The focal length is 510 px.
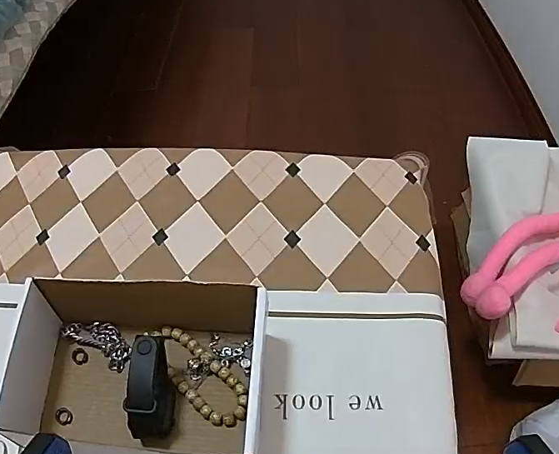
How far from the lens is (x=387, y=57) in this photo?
4.688 feet

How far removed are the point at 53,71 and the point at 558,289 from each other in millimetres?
1412

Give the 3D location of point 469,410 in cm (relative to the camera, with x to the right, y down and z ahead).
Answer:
(33.2, 31.2, 81.0)

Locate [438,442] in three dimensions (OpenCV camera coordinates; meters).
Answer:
(0.121, 0.161, 0.351)

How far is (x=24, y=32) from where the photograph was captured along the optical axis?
2.425 feet

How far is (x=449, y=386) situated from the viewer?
1.254 feet

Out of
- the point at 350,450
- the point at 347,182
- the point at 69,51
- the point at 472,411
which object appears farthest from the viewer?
the point at 69,51

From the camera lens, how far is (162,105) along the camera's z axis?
127.8 cm

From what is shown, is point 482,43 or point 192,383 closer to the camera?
point 192,383

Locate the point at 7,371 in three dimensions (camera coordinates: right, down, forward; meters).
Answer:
(-0.189, 0.095, 0.310)

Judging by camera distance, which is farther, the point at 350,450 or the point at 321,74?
the point at 321,74

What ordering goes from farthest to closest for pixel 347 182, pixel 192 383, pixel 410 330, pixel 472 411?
pixel 472 411
pixel 347 182
pixel 410 330
pixel 192 383

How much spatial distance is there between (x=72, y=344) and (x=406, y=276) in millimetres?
293

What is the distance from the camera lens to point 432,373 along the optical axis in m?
0.386

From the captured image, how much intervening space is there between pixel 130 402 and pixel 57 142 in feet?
3.422

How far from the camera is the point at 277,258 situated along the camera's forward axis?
45.1cm

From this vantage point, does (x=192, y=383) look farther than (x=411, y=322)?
No

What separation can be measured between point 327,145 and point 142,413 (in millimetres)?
947

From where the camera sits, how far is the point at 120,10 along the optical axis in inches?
62.99

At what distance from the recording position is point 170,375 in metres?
0.374

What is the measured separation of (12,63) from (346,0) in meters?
1.245

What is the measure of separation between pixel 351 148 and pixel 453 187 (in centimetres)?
25.1

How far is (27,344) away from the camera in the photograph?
1.124 feet
